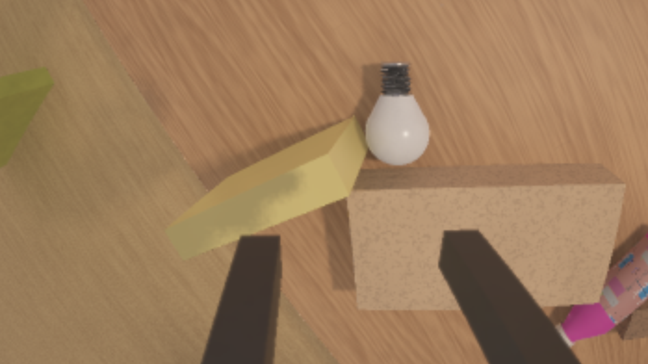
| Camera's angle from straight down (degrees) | 24° |
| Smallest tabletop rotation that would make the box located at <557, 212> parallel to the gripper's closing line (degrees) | 7° |
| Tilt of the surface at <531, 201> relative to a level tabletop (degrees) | 0° |
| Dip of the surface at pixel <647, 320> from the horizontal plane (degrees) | 1° |
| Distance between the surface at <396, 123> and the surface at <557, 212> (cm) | 15 centimetres |
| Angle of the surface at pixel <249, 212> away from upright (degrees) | 90° |
